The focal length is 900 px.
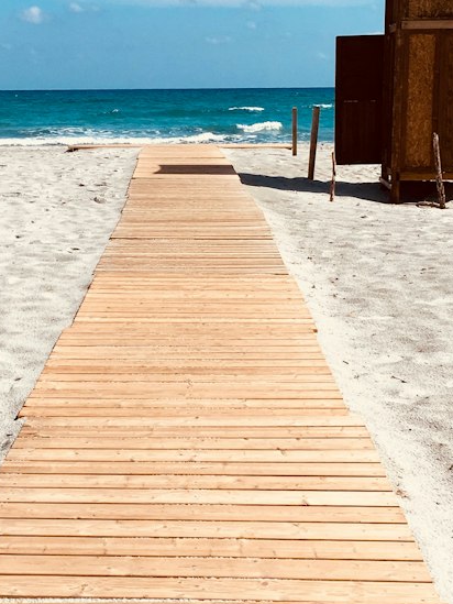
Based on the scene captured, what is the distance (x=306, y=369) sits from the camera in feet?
15.6

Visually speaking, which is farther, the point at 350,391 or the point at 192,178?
the point at 192,178

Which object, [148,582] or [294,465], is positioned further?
[294,465]

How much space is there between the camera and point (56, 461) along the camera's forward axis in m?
3.58

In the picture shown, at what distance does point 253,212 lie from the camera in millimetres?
9820

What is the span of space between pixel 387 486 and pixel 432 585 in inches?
25.4

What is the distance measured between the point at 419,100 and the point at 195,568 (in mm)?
9396

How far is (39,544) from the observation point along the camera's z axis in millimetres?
2957

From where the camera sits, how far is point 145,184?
12.6 metres

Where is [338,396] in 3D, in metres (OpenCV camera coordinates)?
(0.52, 0.44, 4.36)

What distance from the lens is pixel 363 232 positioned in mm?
9810

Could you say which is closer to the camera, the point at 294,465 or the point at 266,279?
the point at 294,465

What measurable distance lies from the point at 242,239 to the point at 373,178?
283 inches

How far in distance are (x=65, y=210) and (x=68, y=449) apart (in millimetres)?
7727

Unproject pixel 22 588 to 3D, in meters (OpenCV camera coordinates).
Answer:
(-0.61, 0.85, 2.71)

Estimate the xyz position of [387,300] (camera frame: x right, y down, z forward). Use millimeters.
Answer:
(1198, -15, 6860)

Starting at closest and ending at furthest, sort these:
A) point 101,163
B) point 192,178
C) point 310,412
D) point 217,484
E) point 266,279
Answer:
point 217,484, point 310,412, point 266,279, point 192,178, point 101,163

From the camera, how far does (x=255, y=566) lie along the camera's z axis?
287 cm

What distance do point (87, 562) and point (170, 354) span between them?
2181 millimetres

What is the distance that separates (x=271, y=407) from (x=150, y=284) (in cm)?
259

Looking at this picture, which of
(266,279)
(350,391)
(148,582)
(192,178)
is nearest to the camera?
(148,582)

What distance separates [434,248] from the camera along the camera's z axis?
8930 mm

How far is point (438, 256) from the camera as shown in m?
8.49
